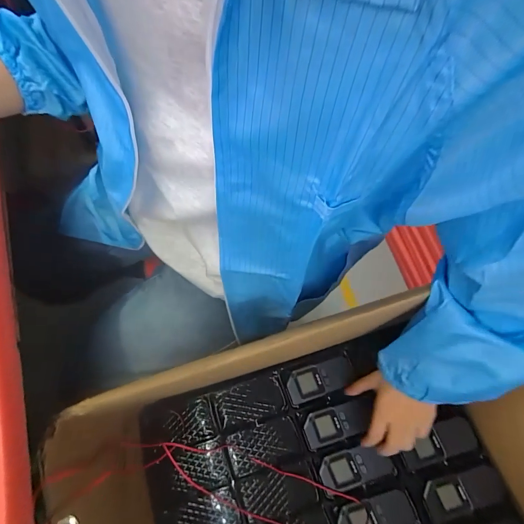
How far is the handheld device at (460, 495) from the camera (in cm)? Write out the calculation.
Edges: (425, 506), (503, 482)
Physical size: about 12.6 cm
Apparent size = sqrt((503 - 425)^2 + (506 - 482)^2) = 82 px
Focal length: about 310 px
Distance from the camera = focal length * physical size / apparent size = 310 * 12.6 / 82 = 47.6 cm
